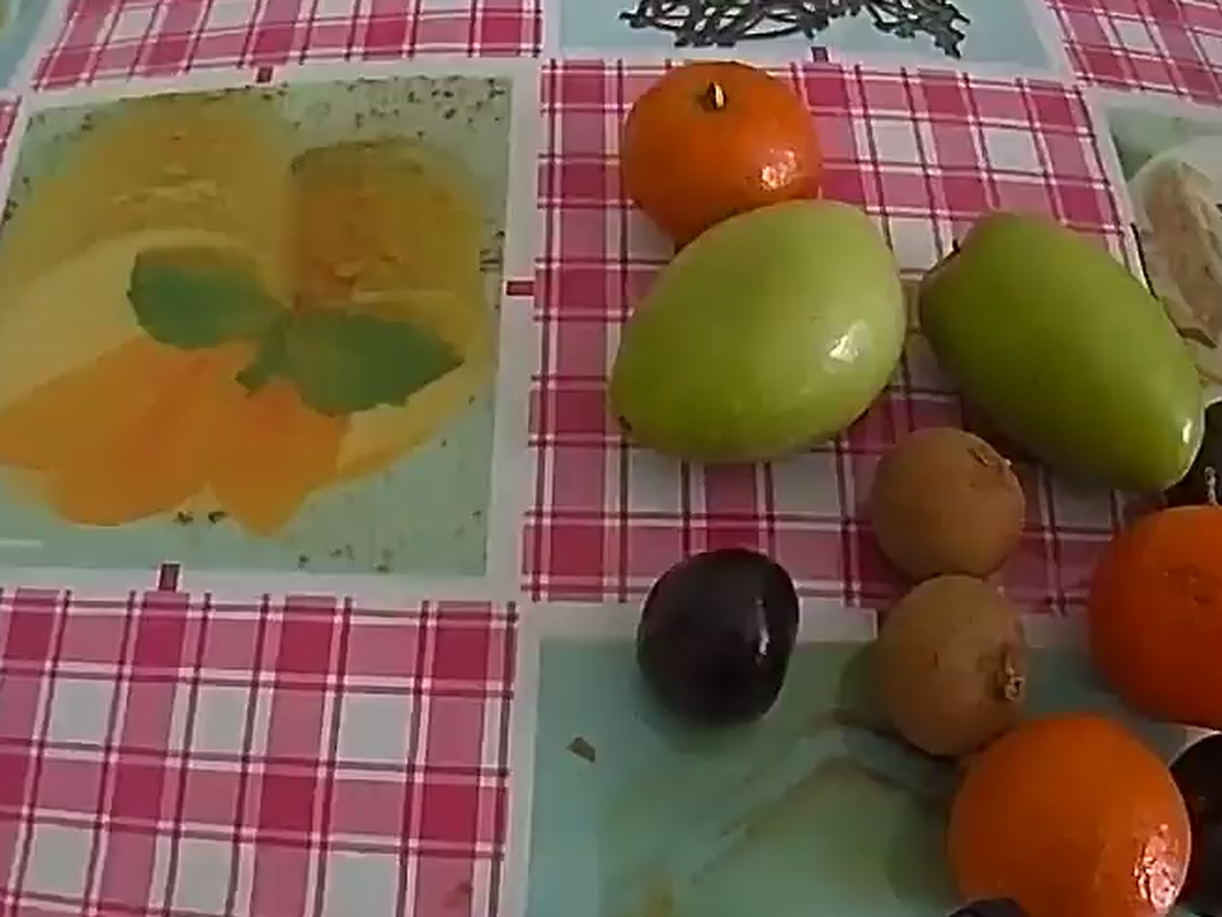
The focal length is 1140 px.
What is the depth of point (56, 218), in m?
0.234
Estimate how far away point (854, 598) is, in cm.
18.2
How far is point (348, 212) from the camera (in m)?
0.223
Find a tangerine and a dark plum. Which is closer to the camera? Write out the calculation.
Tangerine: pixel (1070, 819), depth ≈ 13.6 cm
Dark plum: pixel (718, 618), depth ≈ 16.2 cm
Compare the depths: 13.6 < 16.2
Closer to the camera: tangerine
